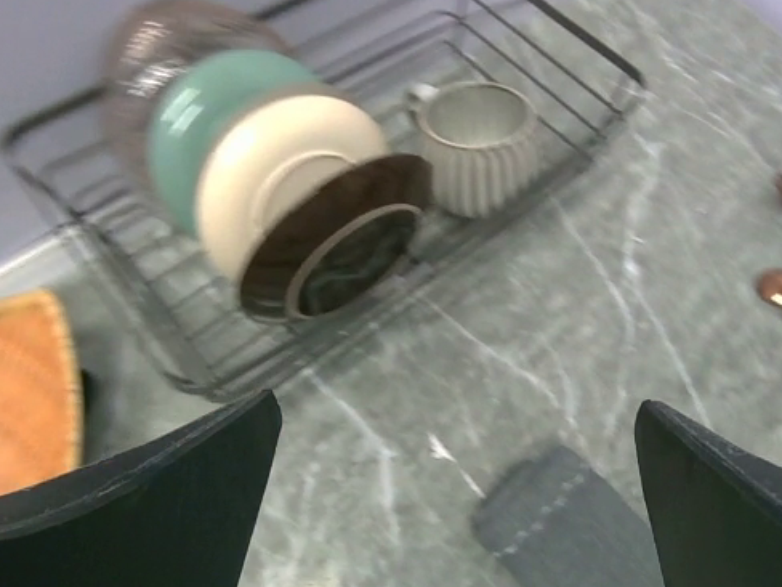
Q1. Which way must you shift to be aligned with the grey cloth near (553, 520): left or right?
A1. right

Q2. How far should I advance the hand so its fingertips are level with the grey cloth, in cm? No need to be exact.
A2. 9

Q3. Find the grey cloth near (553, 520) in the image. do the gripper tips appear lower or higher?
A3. higher

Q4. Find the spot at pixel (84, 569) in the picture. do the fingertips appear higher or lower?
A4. higher

